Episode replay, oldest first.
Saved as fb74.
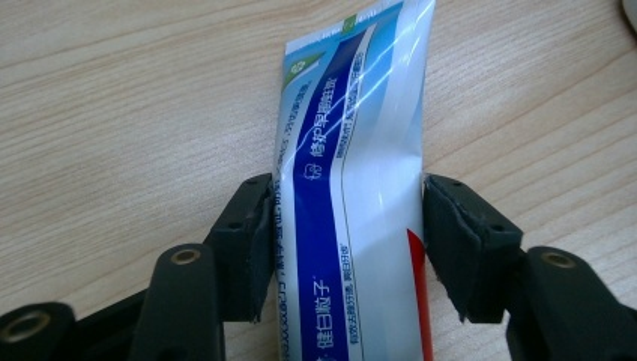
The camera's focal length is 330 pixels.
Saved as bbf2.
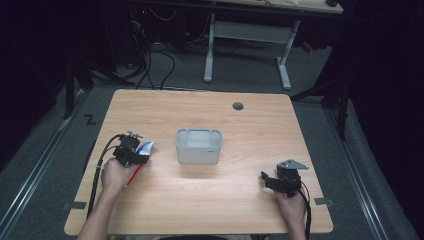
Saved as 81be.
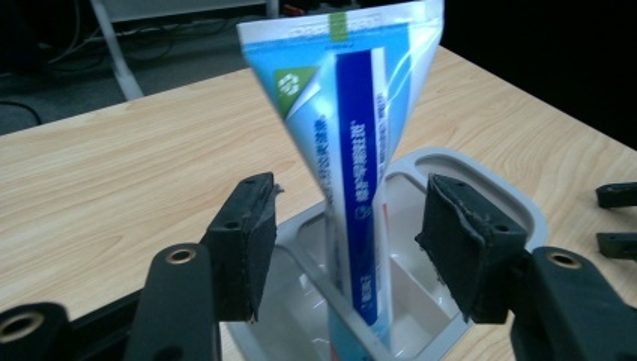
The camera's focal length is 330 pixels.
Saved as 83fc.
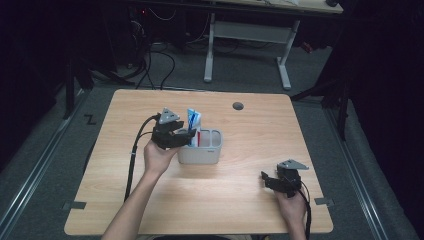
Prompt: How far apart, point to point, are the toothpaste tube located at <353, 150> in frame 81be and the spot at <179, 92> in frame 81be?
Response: In the real scene, the toothpaste tube located at <353, 150> in frame 81be and the spot at <179, 92> in frame 81be are separated by 345 millimetres, point to point.

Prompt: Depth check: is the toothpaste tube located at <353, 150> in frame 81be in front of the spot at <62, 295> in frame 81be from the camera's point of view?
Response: Yes.

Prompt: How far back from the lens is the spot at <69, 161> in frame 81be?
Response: The spot at <69, 161> in frame 81be is at a depth of 300 millimetres.

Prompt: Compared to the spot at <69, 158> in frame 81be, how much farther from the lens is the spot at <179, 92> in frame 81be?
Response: The spot at <179, 92> in frame 81be is more remote from the camera than the spot at <69, 158> in frame 81be by 82 millimetres.

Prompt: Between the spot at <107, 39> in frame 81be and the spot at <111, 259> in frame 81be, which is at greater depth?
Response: Between the spot at <107, 39> in frame 81be and the spot at <111, 259> in frame 81be, the one lying at greater depth is the spot at <107, 39> in frame 81be.

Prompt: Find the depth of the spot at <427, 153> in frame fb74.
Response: Seen from the camera, the spot at <427, 153> in frame fb74 lies at a depth of 120 millimetres.

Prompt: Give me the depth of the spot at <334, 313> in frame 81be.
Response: The spot at <334, 313> in frame 81be lies at roughly 123 millimetres from the camera.

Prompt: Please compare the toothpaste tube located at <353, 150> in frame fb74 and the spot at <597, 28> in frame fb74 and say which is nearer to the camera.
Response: Of the spot at <597, 28> in frame fb74 and the toothpaste tube located at <353, 150> in frame fb74, the one nearer the lens is the toothpaste tube located at <353, 150> in frame fb74.

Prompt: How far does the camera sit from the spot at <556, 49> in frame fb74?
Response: The z-distance from the camera to the spot at <556, 49> in frame fb74 is 128 millimetres.

